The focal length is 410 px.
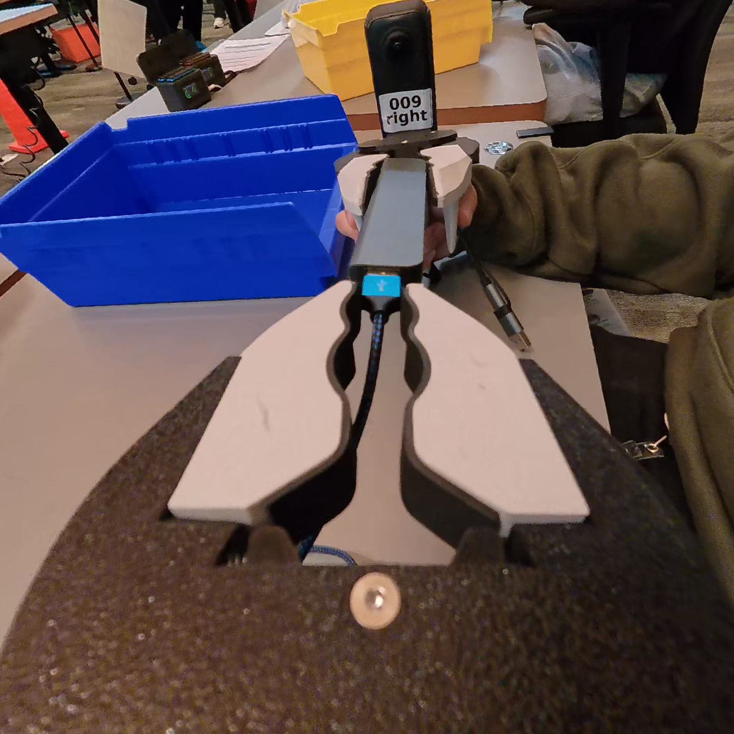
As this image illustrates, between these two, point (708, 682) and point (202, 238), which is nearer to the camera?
point (708, 682)

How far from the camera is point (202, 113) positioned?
41.9cm

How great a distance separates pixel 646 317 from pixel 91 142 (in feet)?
4.486

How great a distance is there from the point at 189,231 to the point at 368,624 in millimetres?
317

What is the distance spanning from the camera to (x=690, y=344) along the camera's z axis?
0.293 meters

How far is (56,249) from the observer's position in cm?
33.5

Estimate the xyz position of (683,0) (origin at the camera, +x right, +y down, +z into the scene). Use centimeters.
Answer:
(57.9, -67.4, 65.1)

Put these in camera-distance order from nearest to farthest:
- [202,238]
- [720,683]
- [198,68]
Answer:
[720,683] → [202,238] → [198,68]

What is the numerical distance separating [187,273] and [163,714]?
0.353 m

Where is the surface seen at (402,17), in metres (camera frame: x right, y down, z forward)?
(0.023, -0.231, 0.240)

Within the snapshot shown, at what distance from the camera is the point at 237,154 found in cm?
45.0

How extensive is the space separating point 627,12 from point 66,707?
1013 millimetres

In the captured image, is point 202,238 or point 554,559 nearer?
point 554,559

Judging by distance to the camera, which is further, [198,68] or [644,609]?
[198,68]

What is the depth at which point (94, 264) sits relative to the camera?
348 millimetres

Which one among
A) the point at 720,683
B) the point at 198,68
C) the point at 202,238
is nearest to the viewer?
the point at 720,683

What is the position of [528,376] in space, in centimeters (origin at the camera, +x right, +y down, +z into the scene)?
(3.5, 0.1, 8.8)

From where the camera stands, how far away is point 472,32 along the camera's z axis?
1.938ft

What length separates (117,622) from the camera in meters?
0.055

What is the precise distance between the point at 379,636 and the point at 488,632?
1.2 centimetres

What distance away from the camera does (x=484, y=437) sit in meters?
0.076

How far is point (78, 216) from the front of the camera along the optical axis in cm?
41.8

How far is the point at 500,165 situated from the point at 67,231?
350 millimetres
